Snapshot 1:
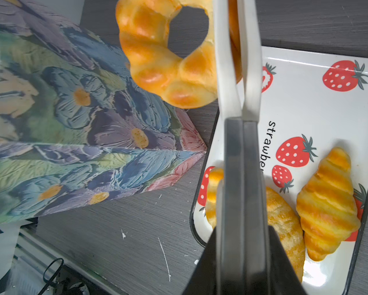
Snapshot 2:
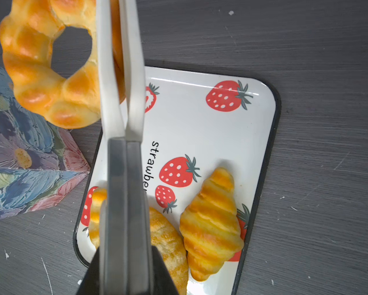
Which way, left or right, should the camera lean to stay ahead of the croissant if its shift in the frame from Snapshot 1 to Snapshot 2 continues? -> left
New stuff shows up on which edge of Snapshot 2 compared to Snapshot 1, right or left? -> right
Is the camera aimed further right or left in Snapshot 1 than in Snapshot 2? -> left
